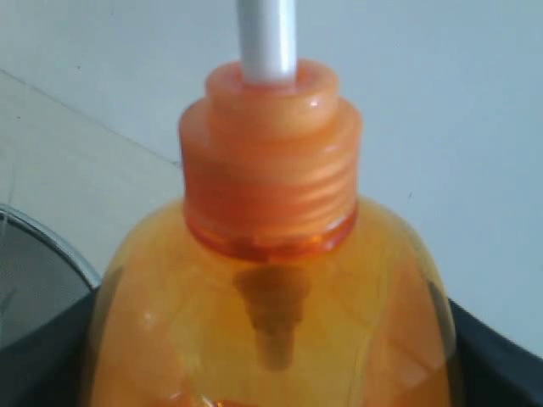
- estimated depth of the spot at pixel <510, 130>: 0.344 m
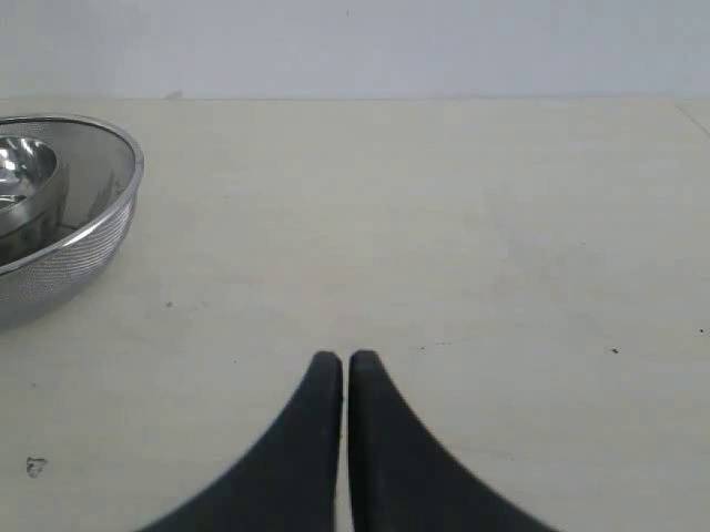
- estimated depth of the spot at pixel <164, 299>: 0.372 m
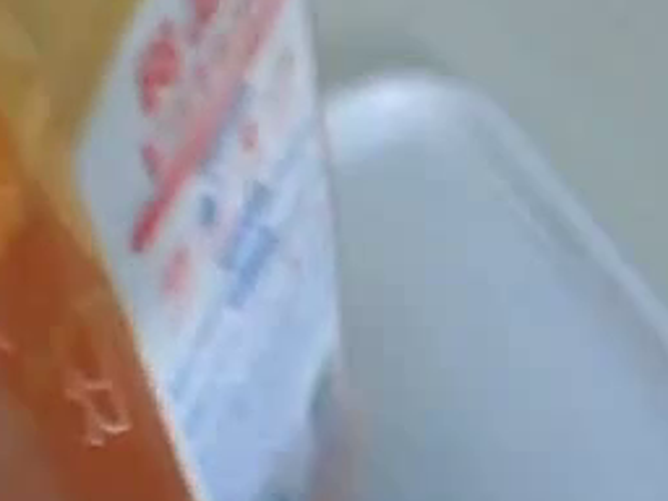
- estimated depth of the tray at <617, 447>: 0.326 m
